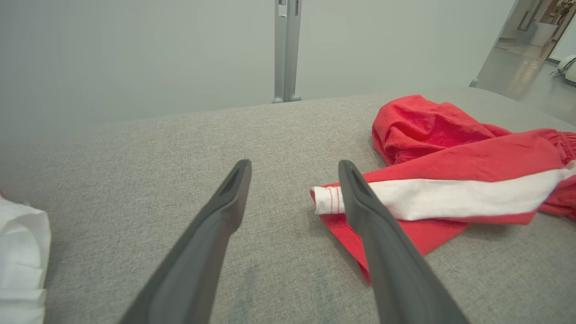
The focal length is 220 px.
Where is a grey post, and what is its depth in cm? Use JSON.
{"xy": [290, 51], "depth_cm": 63.2}
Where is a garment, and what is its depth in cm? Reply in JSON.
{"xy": [450, 166], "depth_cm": 18.8}
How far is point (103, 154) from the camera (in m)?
0.24
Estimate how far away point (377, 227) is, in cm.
7.0
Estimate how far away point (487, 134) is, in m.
0.23
